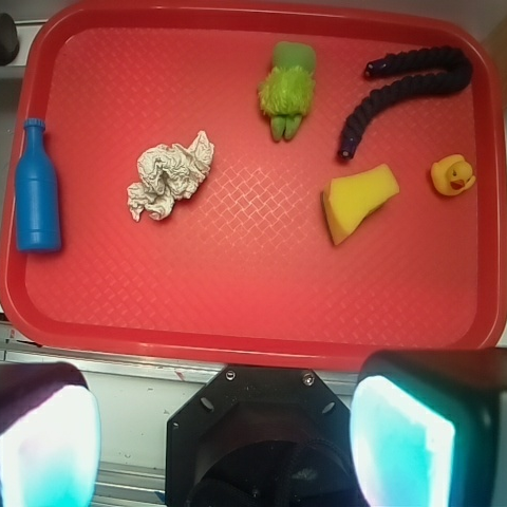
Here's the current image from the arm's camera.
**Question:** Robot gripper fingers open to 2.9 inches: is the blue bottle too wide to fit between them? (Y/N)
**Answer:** N.

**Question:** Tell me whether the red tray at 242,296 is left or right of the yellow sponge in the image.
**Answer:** Left.

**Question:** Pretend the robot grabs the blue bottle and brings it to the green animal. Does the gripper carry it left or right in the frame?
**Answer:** Right.

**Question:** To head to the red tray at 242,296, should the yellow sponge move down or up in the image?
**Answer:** Down.

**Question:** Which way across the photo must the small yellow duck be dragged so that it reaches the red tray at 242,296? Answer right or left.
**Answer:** Left.

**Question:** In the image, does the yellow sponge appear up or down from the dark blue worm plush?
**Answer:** Down.

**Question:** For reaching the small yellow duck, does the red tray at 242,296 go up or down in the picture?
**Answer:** Up.

